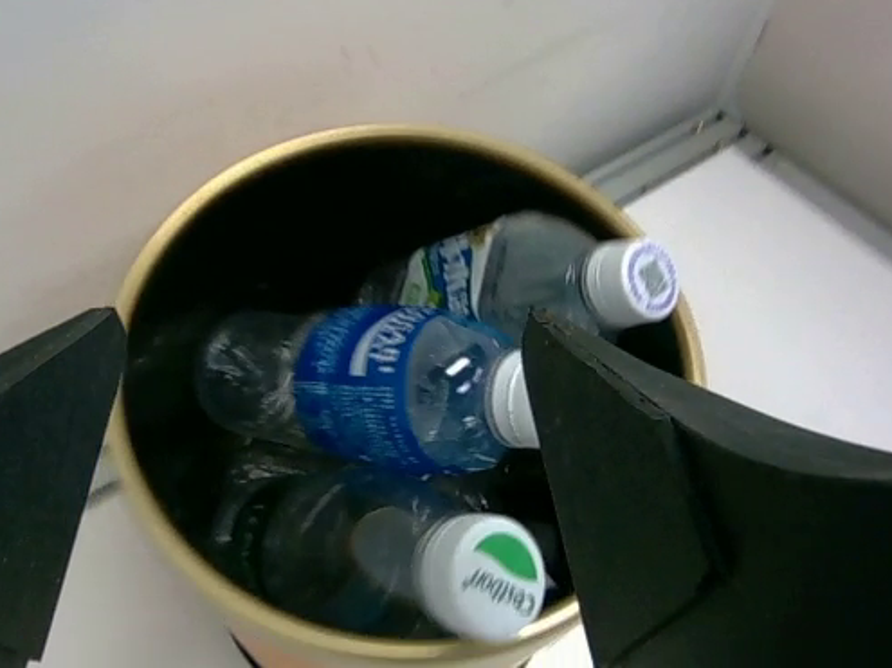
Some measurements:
Along the gripper's pointing direction, how far is the fingertip plane from the blue label at pixel [395, 391]?
Options: 1.4 in | 3.1 in | 0.7 in | 6.7 in
1.4 in

Along the gripper's pointing direction, how far is the fingertip plane from the plain white cap at pixel [629, 281]?
Options: 5.3 in | 11.2 in | 2.5 in
2.5 in

Is the separation between the white-and-green cap at pixel [482, 578] and the tool tip below 3 in?
Options: Yes | No
No

